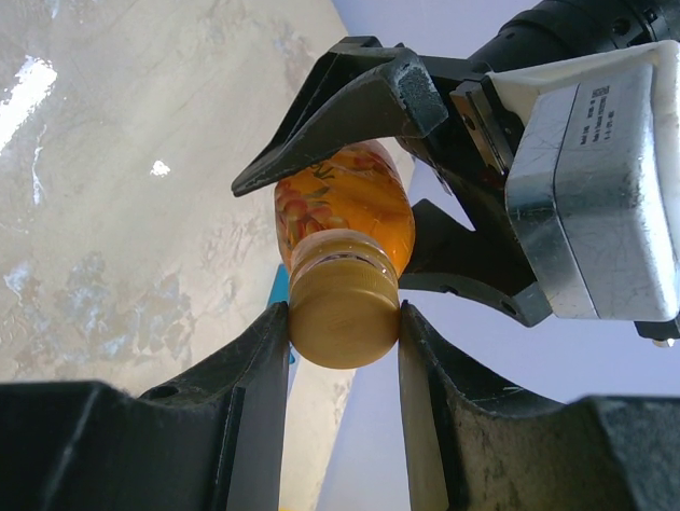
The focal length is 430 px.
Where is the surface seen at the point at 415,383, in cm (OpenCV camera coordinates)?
(1.8, 3.1, 10.3)

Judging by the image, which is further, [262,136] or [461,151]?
[262,136]

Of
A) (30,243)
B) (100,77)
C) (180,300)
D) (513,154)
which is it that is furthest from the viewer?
(180,300)

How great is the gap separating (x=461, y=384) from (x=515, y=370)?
0.669m

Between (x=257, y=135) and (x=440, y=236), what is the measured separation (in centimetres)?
39.2

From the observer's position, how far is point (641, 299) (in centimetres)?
8.3

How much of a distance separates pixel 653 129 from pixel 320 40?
63.7cm

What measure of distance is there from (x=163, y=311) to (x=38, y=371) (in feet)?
0.389

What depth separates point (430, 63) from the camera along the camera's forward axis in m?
0.157

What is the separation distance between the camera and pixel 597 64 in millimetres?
94

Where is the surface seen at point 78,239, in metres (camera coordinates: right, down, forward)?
(-0.224, -0.013, 0.363)

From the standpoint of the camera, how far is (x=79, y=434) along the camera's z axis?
36 millimetres

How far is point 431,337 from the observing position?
108 mm

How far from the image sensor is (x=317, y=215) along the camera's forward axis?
0.538 ft

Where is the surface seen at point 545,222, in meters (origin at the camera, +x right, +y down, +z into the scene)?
(0.039, -0.006, 0.080)

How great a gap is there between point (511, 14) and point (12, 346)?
72.5 centimetres

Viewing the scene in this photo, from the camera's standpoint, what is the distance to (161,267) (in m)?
0.432

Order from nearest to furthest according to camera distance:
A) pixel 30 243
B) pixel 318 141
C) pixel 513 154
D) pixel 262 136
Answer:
pixel 513 154
pixel 318 141
pixel 30 243
pixel 262 136

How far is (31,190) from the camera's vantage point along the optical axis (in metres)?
0.333

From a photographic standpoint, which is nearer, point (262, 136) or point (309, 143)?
point (309, 143)

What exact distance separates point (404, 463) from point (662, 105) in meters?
0.704

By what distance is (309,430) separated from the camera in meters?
0.665
